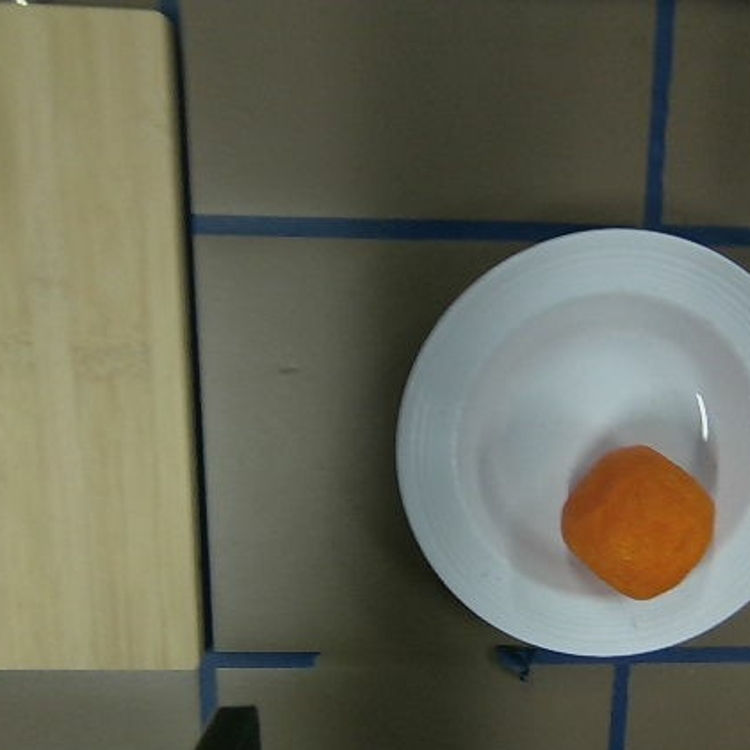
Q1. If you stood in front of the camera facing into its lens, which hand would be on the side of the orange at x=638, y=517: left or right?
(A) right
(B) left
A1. B

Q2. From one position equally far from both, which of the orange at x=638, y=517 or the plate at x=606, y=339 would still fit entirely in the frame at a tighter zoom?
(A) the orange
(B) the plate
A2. A

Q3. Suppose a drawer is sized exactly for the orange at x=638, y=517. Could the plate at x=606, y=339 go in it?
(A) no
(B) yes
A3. A

